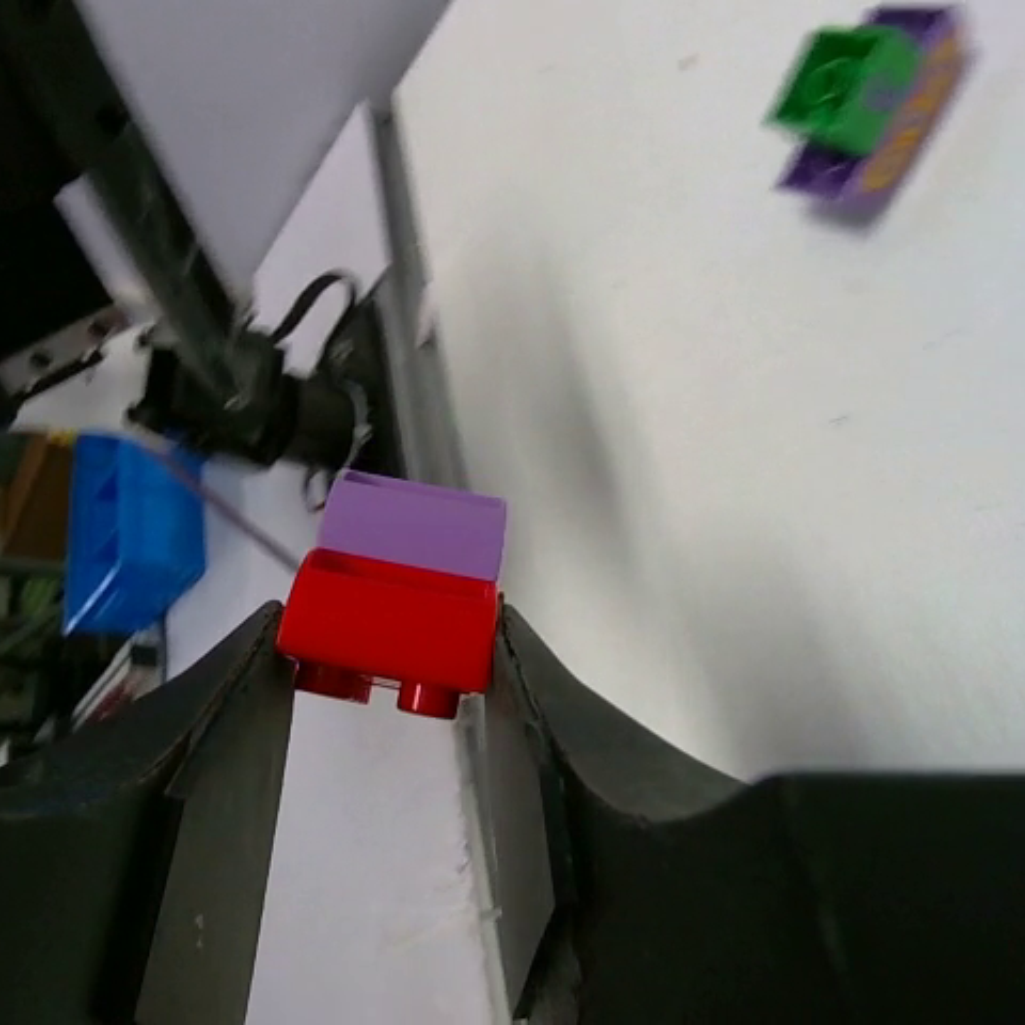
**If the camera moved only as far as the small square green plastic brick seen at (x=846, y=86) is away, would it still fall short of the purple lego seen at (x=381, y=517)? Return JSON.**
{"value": "no"}

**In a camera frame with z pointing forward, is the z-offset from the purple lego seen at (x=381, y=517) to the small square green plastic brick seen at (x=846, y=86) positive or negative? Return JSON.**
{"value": "positive"}

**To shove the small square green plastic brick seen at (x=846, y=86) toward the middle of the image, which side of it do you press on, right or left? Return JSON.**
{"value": "right"}

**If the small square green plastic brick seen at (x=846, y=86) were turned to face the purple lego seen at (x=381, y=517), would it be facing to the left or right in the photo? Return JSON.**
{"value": "left"}

